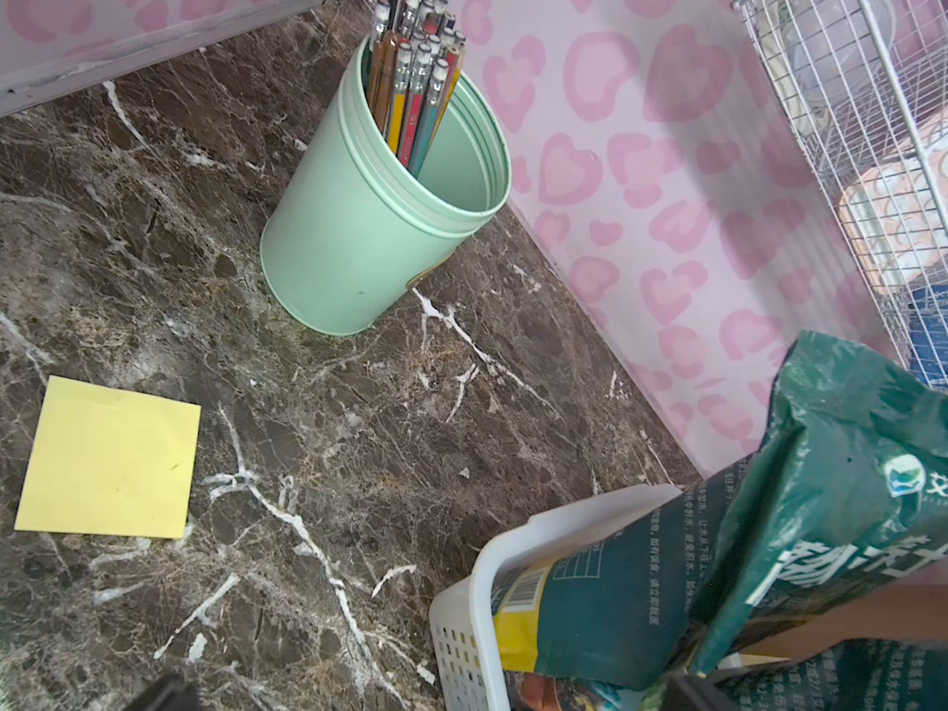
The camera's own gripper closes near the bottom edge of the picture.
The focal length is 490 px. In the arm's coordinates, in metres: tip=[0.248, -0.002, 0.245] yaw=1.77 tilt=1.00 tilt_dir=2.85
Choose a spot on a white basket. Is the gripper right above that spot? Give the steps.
White basket: pixel (559, 530)
Spot straight below the gripper: (178, 653)
Error right in the image ≈ 0.195 m
Error up in the image ≈ 0.066 m
Image right, in the arm's axes = (cos(yaw), sin(yaw)) = (cos(1.77), sin(1.77)) = (-0.198, 0.980)
Image up, in the arm's axes = (-sin(yaw), cos(yaw)) = (-0.980, -0.198)
Move = error right * image right + error up * image up = 0.195 * (-0.198, 0.980) + 0.066 * (-0.980, -0.198) = (-0.103, 0.178) m
Target = tip + move = (0.248, -0.002) + (-0.103, 0.178) = (0.145, 0.176) m
Distance to move = sqrt((-0.103)^2 + 0.178^2) = 0.206 m
Lined up (within 0.02 m)? 0.206 >= 0.02, so no
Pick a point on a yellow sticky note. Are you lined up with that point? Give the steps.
Yellow sticky note: pixel (107, 482)
Spot straight below the gripper: (178, 653)
Error right in the image ≈ -0.051 m
Error up in the image ≈ 0.083 m
Image right, in the arm's axes = (cos(yaw), sin(yaw)) = (cos(1.77), sin(1.77)) = (-0.198, 0.980)
Image up, in the arm's axes = (-sin(yaw), cos(yaw)) = (-0.980, -0.198)
Move = error right * image right + error up * image up = -0.051 * (-0.198, 0.980) + 0.083 * (-0.980, -0.198) = (-0.071, -0.066) m
Target = tip + move = (0.248, -0.002) + (-0.071, -0.066) = (0.177, -0.068) m
Distance to move = sqrt((-0.071)^2 + (-0.066)^2) = 0.097 m
Lined up (within 0.02 m)? 0.097 >= 0.02, so no
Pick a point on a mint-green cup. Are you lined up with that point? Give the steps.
Mint-green cup: pixel (365, 224)
Spot straight below the gripper: (178, 653)
Error right in the image ≈ 0.040 m
Error up in the image ≈ 0.212 m
Image right, in the arm's axes = (cos(yaw), sin(yaw)) = (cos(1.77), sin(1.77)) = (-0.198, 0.980)
Image up, in the arm's axes = (-sin(yaw), cos(yaw)) = (-0.980, -0.198)
Move = error right * image right + error up * image up = 0.040 * (-0.198, 0.980) + 0.212 * (-0.980, -0.198) = (-0.216, -0.003) m
Target = tip + move = (0.248, -0.002) + (-0.216, -0.003) = (0.032, -0.005) m
Distance to move = sqrt((-0.216)^2 + (-0.003)^2) = 0.216 m
Lined up (within 0.02 m)? 0.216 >= 0.02, so no
